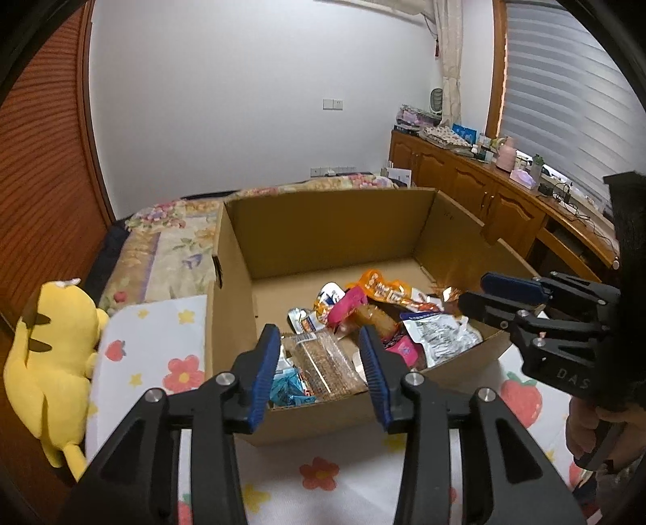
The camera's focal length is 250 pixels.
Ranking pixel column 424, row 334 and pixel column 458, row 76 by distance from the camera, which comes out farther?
pixel column 458, row 76
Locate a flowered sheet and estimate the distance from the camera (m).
column 154, row 355, 0.24 m
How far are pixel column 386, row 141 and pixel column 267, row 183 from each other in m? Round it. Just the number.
1.16
